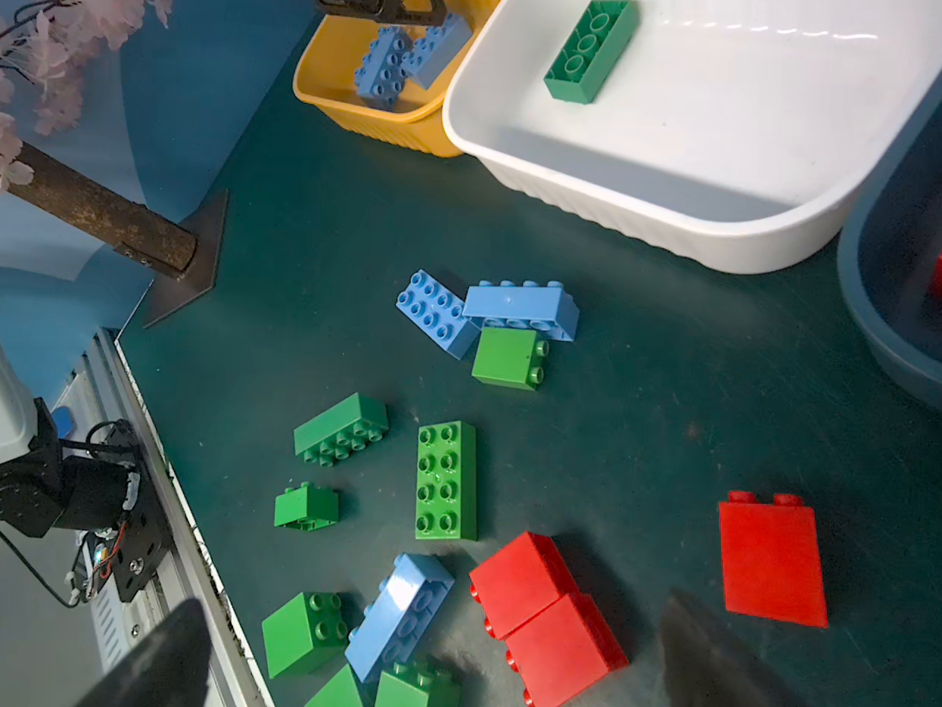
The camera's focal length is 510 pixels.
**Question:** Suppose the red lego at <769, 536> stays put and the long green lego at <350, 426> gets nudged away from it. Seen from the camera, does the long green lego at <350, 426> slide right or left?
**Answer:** Left.

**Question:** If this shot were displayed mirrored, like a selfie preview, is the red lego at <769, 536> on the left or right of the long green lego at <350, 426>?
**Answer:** Left.

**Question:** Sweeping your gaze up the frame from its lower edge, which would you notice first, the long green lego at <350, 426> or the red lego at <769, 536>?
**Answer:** The red lego.

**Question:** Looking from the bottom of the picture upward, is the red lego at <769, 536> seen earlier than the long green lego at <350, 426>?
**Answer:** Yes.

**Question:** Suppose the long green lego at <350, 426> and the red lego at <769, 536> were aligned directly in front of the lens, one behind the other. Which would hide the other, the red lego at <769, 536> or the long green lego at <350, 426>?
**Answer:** The red lego.

